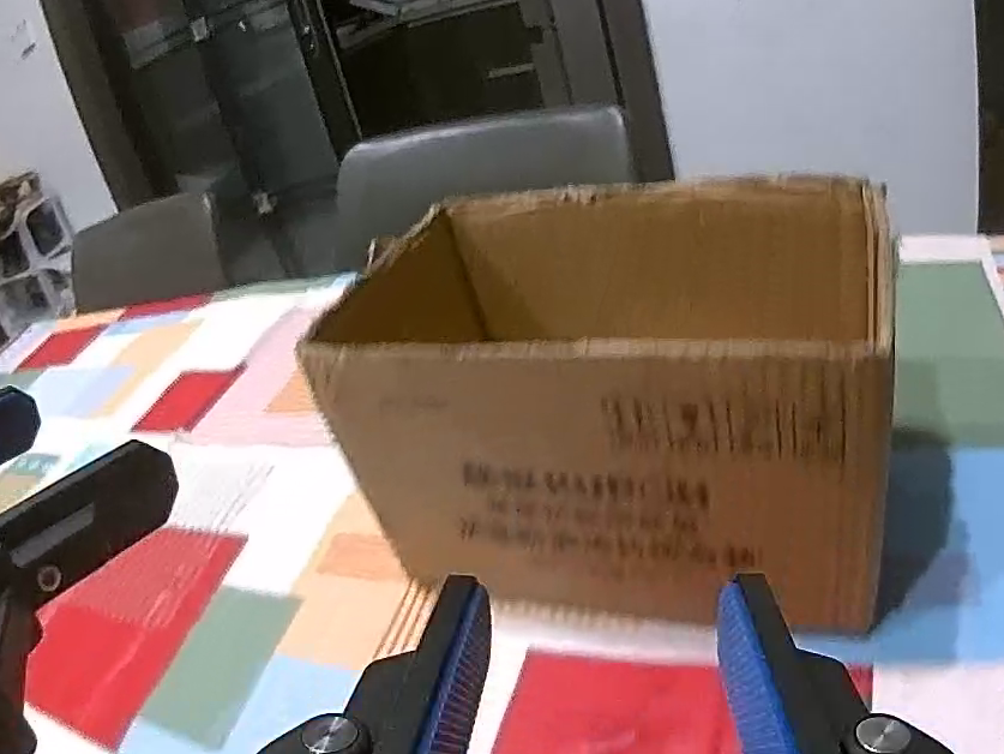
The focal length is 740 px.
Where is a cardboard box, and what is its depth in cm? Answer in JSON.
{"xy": [615, 399], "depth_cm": 24.6}
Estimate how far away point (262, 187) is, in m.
1.76
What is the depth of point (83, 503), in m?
0.11
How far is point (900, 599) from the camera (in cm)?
31.0
